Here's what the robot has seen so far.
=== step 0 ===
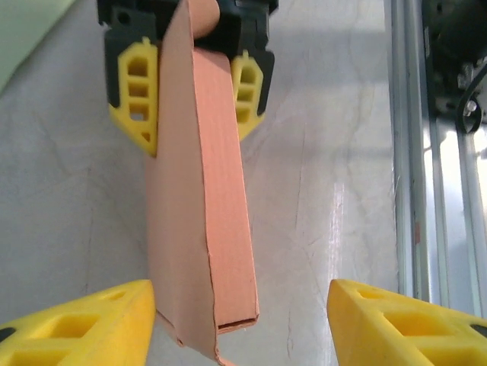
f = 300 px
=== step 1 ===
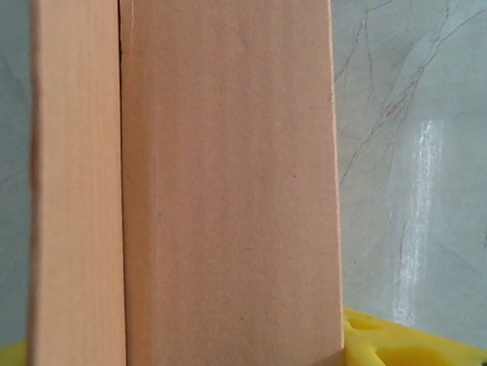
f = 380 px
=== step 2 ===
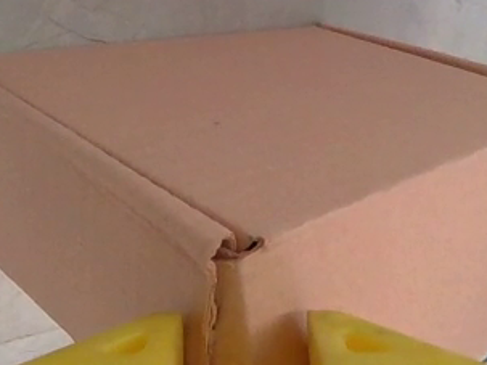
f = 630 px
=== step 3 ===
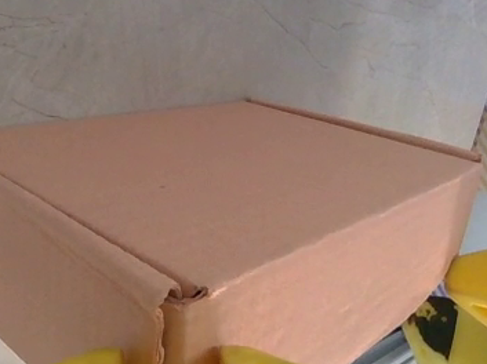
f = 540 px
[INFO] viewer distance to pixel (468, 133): 0.54 m.
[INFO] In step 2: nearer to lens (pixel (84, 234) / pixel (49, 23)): Pixel (84, 234).
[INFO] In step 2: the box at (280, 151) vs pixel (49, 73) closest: The box at (280, 151).
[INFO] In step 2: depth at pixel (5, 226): 0.14 m.
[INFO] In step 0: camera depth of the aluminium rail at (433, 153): 0.30 m.
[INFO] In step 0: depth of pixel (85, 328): 0.07 m.
